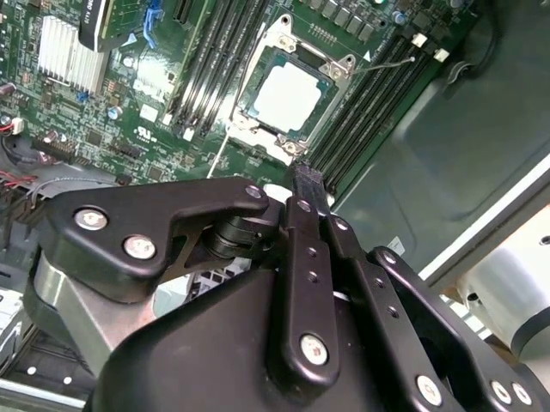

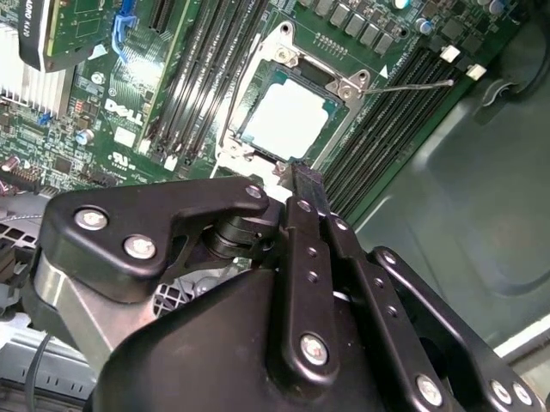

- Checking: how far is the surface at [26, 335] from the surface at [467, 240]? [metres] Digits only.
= 0.30
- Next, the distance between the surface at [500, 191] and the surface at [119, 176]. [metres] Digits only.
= 0.25
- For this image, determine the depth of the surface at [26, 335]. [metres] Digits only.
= 0.25
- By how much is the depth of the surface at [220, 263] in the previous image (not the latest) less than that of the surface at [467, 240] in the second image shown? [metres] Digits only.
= 0.06
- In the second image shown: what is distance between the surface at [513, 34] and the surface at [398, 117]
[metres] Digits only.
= 0.08
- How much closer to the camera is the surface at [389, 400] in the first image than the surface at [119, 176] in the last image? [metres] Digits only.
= 0.19
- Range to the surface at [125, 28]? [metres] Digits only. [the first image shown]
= 0.21
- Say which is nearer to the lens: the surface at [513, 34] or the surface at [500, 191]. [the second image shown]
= surface at [500, 191]
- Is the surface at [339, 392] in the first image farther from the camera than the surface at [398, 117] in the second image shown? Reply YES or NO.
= NO
